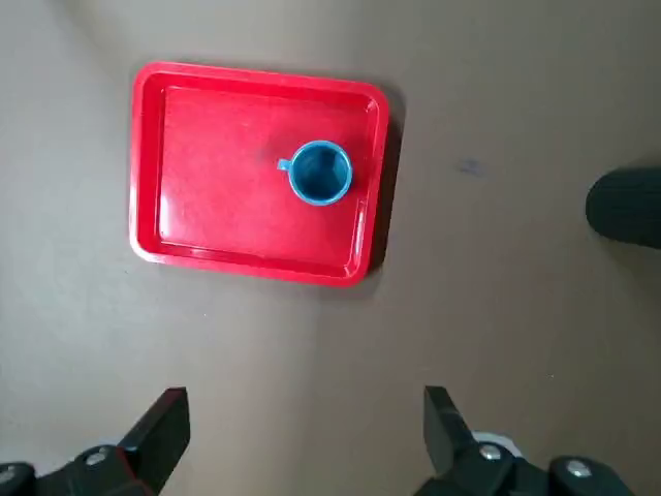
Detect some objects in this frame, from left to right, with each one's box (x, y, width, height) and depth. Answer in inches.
1. red plastic tray: [129, 62, 260, 223]; 22.1 in
2. blue cup: [278, 141, 74, 65]; 21.4 in

